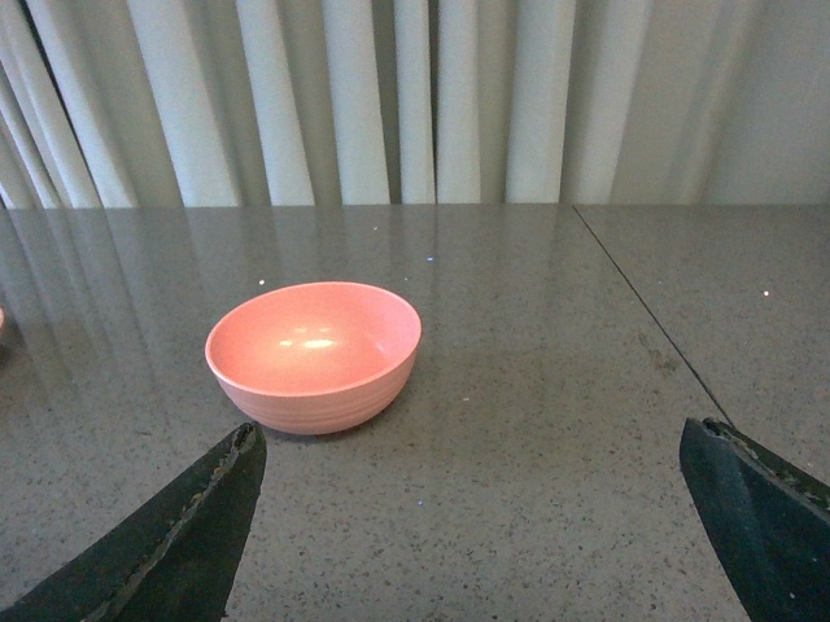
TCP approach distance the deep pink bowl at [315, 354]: 0.25 m.
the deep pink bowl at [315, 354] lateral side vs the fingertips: Left.
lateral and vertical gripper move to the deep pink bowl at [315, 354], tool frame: 0.08 m left and 0.15 m down.
